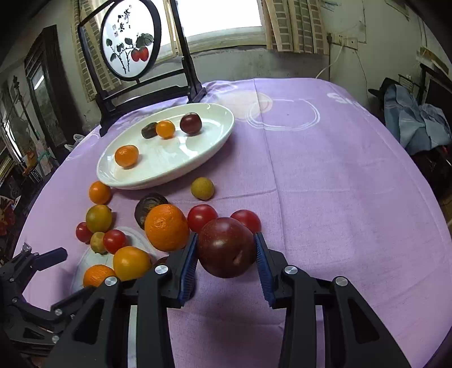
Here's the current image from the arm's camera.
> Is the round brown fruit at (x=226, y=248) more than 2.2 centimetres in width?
Yes
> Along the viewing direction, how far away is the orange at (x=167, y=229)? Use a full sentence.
Measured from the camera, the orange at (x=167, y=229) is 13.7 centimetres away.
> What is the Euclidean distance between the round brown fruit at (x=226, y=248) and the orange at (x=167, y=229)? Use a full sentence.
The Euclidean distance from the round brown fruit at (x=226, y=248) to the orange at (x=167, y=229) measures 6.3 centimetres.
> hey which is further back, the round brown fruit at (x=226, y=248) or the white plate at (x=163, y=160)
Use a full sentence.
Looking at the round brown fruit at (x=226, y=248) and the white plate at (x=163, y=160), the one further back is the white plate.
